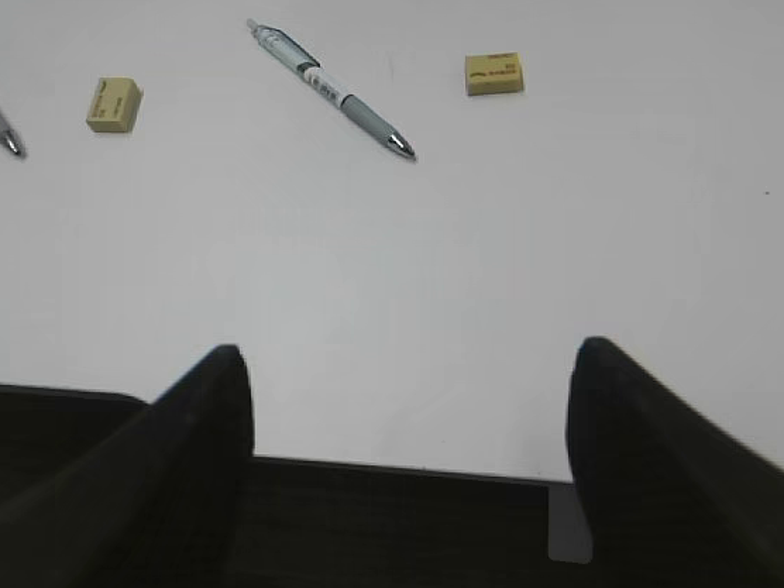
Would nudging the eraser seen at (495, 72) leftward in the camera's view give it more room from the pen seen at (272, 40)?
No.
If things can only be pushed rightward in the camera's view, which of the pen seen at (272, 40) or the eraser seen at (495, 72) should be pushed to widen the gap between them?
The eraser.
